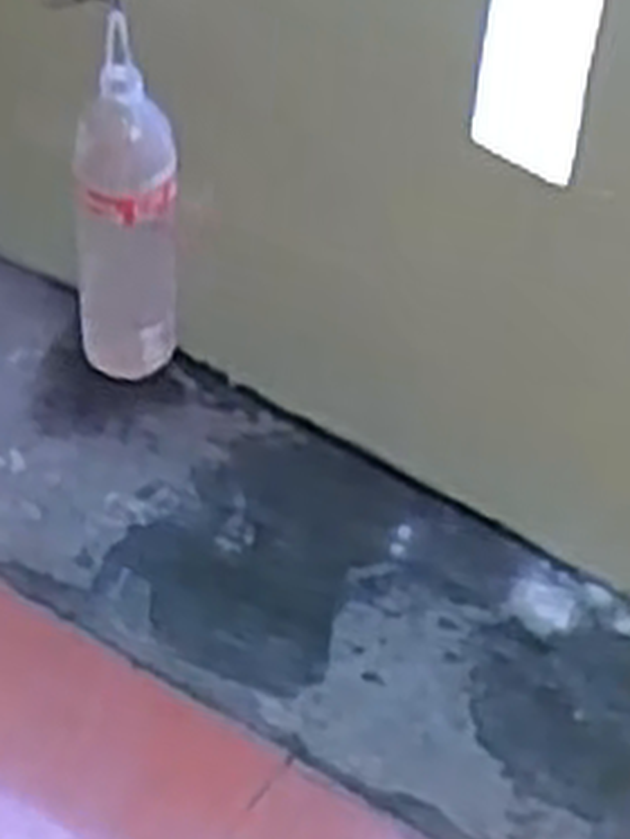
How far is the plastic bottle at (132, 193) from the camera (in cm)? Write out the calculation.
Opposite edges: (118, 8), (118, 382)
Physical size ≈ 30.7 cm
Size in pixels = 382 − 8 = 374 px
Focal length ≈ 1740 px
Distance = focal length × physical size ÷ size in pixels = 1740 × 30.7 ÷ 374 = 142.8 cm
